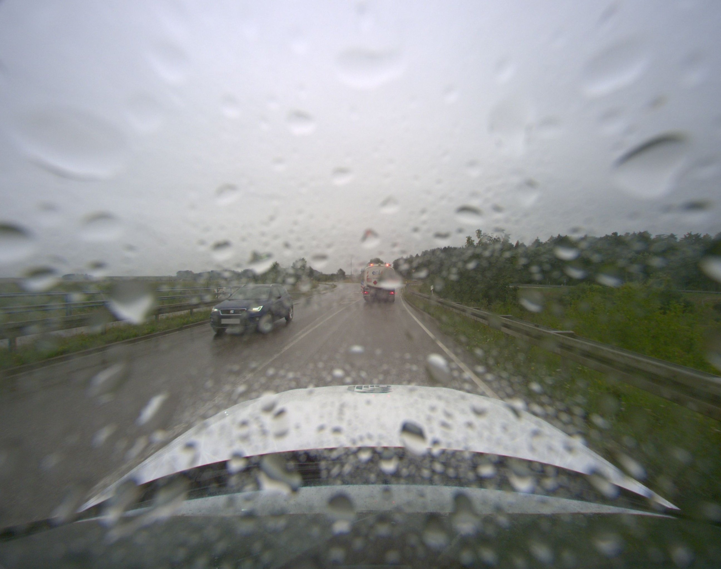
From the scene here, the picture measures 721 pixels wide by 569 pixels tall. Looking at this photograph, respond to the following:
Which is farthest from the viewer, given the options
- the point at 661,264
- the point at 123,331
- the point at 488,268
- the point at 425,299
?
the point at 661,264

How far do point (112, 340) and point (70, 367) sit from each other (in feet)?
3.84

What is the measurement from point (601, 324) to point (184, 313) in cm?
1432

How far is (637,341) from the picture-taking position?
5445 mm

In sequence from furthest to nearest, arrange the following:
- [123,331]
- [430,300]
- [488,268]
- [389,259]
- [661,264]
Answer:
[661,264] → [389,259] → [488,268] → [430,300] → [123,331]

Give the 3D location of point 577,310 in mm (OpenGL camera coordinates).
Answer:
(5235, -673, -6672)

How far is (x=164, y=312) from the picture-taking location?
31.4ft

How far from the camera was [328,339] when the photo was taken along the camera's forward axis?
731 centimetres

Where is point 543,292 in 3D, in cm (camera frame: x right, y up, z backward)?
(4460, -233, -6741)

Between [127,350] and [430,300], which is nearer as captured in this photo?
[127,350]

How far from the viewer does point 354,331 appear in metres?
8.34

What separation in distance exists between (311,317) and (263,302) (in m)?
3.45

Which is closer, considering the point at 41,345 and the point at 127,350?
the point at 41,345

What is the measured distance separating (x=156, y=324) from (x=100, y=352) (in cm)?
304

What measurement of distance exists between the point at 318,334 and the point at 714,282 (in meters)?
110

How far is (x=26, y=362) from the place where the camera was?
5222 millimetres

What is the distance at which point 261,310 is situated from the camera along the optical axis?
8.79 metres

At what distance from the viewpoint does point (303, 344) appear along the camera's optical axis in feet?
21.9

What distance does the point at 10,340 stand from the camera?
18.7 ft

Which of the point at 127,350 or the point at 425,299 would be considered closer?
the point at 127,350

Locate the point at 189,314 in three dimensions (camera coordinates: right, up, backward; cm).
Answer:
(-758, -133, -1164)

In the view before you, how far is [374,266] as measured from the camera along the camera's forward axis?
20718 millimetres

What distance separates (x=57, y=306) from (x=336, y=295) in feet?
49.2
